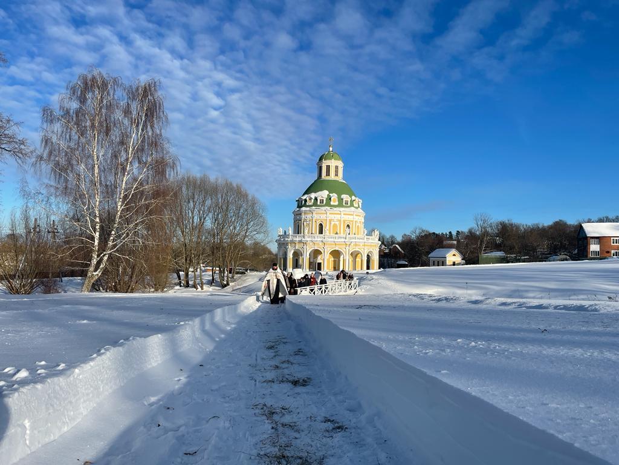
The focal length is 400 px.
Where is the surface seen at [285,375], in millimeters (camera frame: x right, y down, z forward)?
(-369, 2209, 6168)

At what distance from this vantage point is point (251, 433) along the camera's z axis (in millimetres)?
4000

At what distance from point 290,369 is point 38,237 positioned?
22192mm

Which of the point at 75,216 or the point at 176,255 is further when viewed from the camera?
the point at 176,255

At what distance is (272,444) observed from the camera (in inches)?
148

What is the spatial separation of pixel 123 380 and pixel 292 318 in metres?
8.64

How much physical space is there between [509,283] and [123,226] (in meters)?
22.0

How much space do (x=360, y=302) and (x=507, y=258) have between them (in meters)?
63.9

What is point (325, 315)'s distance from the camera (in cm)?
996

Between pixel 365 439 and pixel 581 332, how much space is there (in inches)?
196

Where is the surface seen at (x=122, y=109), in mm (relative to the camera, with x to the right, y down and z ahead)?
(-9096, -5981, 19406)

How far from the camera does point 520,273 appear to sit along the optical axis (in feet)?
100

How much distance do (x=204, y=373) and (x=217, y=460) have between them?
295cm

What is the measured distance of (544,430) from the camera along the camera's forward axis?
225 centimetres

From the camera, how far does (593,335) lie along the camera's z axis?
630cm

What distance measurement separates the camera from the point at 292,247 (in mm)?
61344

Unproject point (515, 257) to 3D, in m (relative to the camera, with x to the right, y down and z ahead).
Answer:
(36.64, 4.36, 71.06)

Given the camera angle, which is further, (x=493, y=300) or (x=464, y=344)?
(x=493, y=300)

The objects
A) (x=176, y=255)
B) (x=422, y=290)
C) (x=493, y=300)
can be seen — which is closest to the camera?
(x=493, y=300)

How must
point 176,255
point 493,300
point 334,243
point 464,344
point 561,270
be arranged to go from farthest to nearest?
1. point 334,243
2. point 176,255
3. point 561,270
4. point 493,300
5. point 464,344

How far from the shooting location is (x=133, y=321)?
838 centimetres

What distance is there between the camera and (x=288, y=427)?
4.14 meters

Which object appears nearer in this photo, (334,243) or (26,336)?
(26,336)
